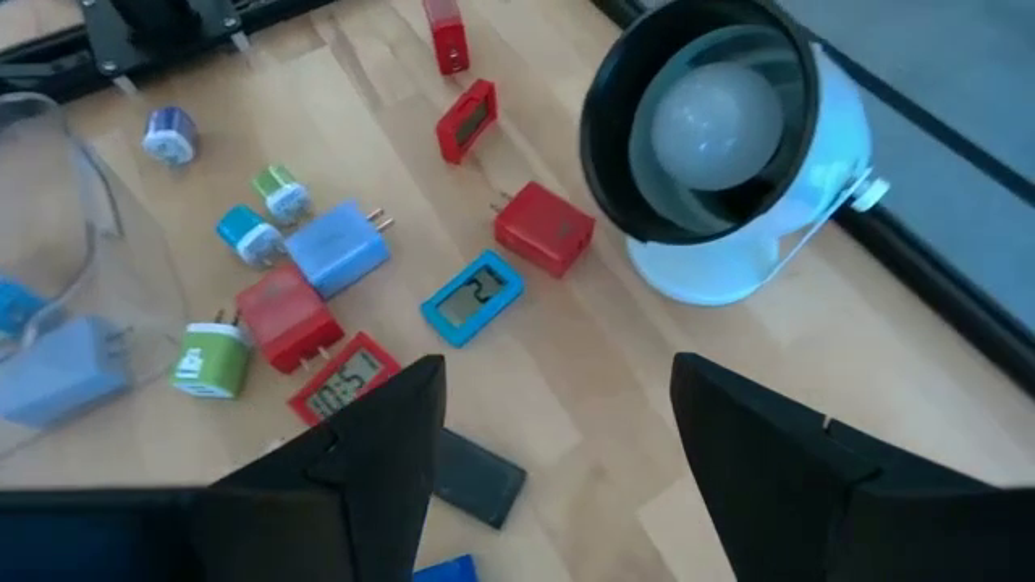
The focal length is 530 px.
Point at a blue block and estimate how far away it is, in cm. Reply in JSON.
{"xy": [340, 249], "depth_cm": 35.4}
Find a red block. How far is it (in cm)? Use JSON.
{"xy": [288, 320], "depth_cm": 33.0}
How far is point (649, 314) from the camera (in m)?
0.351
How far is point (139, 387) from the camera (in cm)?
34.1
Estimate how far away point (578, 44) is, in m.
0.478
